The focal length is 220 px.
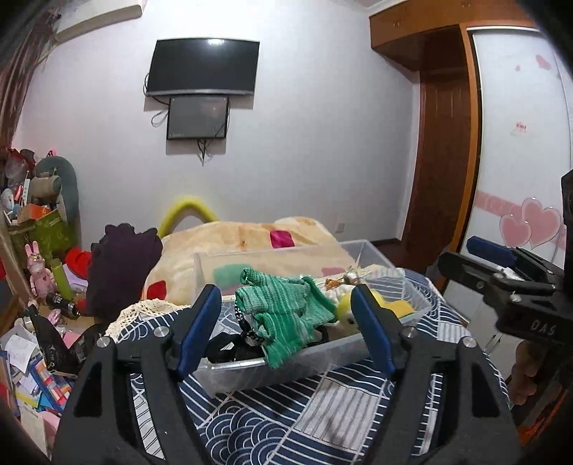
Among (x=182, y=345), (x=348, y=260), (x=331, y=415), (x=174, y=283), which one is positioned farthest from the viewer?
(x=174, y=283)

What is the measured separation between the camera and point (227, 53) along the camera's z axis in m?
1.053

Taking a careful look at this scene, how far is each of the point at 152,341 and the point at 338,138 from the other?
183.3 cm

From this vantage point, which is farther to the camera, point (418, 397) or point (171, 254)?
point (171, 254)

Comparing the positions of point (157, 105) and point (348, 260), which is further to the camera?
point (157, 105)

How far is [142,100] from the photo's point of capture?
101.9 cm

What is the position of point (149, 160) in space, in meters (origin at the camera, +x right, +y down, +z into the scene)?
(-0.910, -0.468, 1.196)

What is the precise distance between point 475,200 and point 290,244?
1166mm

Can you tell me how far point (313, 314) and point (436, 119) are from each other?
7.792 ft

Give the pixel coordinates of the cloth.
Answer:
(287, 422)

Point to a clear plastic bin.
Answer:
[287, 372]

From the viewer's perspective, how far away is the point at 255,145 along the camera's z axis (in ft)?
4.724

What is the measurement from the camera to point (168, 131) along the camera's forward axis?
112.4cm

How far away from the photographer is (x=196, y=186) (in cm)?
139.1

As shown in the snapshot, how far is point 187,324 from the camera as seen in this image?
81 mm

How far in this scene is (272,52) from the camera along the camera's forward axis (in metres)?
1.200

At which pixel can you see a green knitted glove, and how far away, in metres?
[287,315], 0.155 metres

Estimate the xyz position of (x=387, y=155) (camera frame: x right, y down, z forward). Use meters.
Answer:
(0.975, -0.738, 1.896)

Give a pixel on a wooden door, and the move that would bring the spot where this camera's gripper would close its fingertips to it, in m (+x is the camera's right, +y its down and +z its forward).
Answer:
(444, 161), offset (1.513, -0.708, 1.509)

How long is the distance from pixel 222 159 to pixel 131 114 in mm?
744

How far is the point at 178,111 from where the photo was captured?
1102 mm
